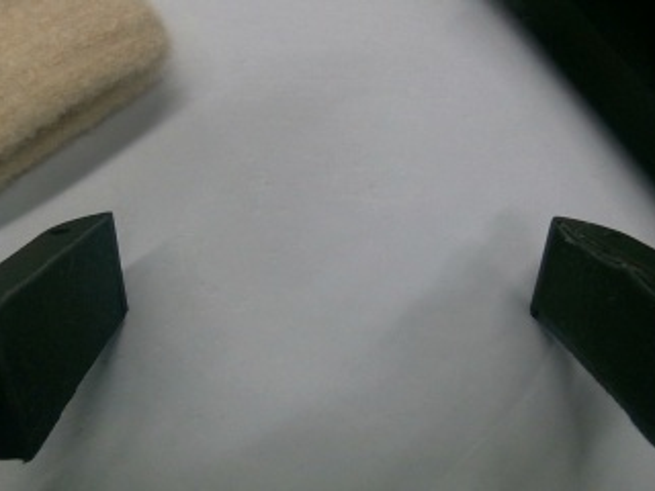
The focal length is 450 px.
Input: camera to the point at [617, 328] distance pls
Report lengths in mm. No need to be exact.
Output: 70
Input: Say whether the point at [281, 455] is located less than 50 millimeters from the camera that shot this. Return a boolean.
Output: False
Input: Distance from the point at [617, 328] to the point at [72, 279], in mm? No need to be exact.
Output: 87
Input: What's the depth of the point at [637, 43] in this frame, in mm? No need to be exact.
Output: 138
Input: Can you tell me whether the point at [492, 459] or the point at [633, 320] is closer to the camera?
Output: point at [633, 320]
